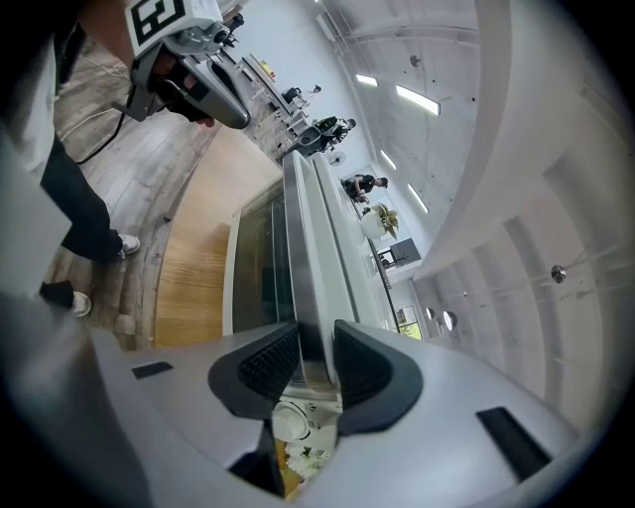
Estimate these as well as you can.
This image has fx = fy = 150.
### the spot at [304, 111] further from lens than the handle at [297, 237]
Yes

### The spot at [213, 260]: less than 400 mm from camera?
Yes

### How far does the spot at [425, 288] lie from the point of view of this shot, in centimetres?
467.4 cm

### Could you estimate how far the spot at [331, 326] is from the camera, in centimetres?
10.1 cm

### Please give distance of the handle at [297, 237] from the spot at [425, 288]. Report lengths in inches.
241.5 in

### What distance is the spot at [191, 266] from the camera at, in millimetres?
223 mm

